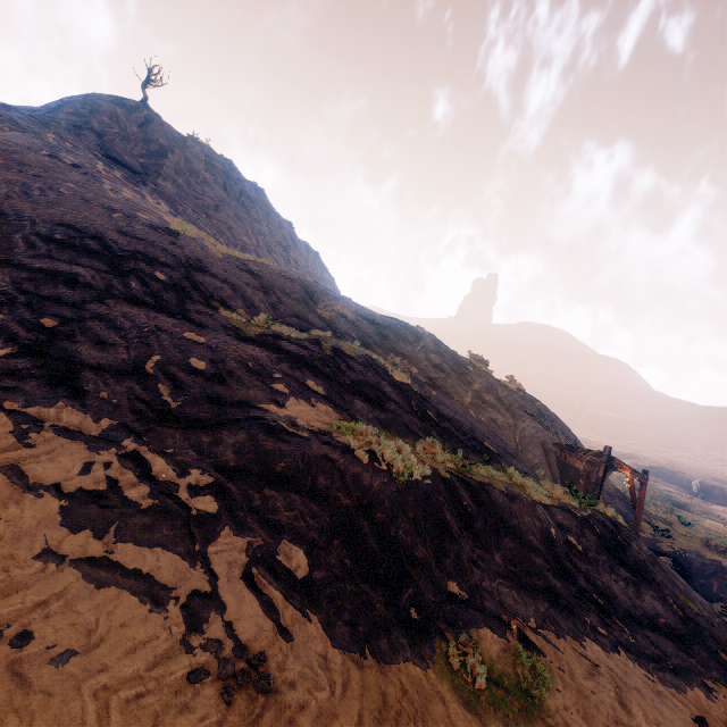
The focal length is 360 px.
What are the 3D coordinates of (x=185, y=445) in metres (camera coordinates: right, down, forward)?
(-2.68, 1.24, 5.48)

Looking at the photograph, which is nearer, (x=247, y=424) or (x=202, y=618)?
(x=202, y=618)

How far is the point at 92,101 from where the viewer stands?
26.0m

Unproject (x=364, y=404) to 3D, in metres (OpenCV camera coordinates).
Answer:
(0.01, 1.04, 9.15)

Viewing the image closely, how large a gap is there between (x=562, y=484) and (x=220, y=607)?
21199 millimetres

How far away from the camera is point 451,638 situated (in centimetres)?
472

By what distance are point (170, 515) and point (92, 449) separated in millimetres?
1510

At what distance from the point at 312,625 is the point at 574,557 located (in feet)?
21.1

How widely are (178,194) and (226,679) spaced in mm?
28836

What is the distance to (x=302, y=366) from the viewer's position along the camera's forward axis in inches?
359

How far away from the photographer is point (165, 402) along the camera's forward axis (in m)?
6.23

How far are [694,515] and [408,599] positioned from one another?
146 ft

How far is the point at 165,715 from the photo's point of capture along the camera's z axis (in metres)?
2.62

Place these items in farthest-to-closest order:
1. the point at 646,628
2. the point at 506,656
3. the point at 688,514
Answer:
the point at 688,514
the point at 646,628
the point at 506,656

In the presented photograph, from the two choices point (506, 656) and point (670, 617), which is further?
point (670, 617)

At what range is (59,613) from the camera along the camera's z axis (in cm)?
293

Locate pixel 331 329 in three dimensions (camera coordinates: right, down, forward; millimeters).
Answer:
(-1211, -1254, 13602)

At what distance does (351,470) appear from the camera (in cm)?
570

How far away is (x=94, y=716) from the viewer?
7.98 feet

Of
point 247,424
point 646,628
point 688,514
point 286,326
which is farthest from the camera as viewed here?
point 688,514

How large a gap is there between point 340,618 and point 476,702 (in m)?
1.72

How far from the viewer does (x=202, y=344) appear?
325 inches

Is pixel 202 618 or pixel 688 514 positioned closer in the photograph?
pixel 202 618
